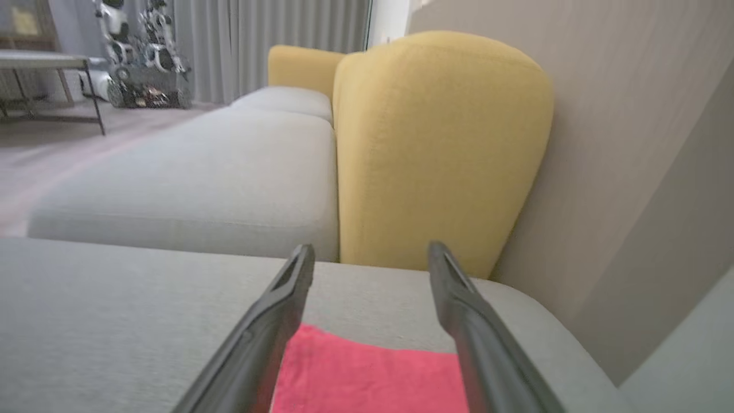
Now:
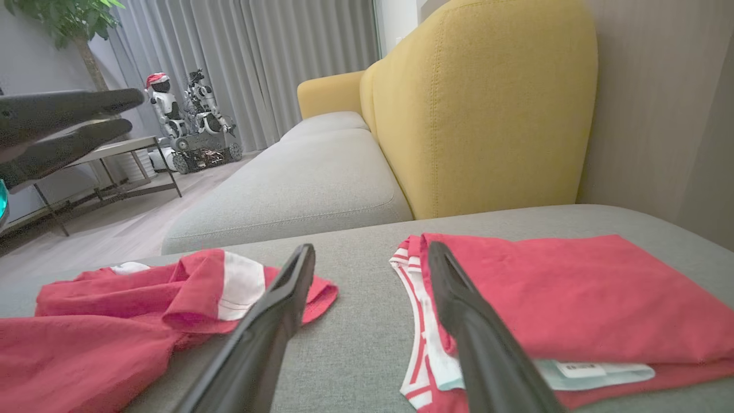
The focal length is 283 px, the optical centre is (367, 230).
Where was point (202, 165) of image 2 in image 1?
[141, 103]
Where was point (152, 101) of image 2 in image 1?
[98, 14]
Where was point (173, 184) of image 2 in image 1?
[97, 119]
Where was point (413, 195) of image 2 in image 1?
[342, 222]
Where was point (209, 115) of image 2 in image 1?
[162, 49]
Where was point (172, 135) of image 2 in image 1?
[113, 59]
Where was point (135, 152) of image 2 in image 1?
[60, 69]
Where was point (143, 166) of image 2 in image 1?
[69, 86]
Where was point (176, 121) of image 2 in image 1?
[122, 45]
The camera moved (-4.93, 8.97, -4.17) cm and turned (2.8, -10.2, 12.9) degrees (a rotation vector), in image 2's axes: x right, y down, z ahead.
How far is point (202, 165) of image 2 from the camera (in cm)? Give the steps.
Match in image 1: (141, 103)
Lens distortion: too large to triangulate
Depth by eye ≈ 300.8 cm
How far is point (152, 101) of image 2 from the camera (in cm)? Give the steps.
Match in image 1: (98, 14)
Lens distortion: too large to triangulate
Depth by eye ≈ 300.2 cm
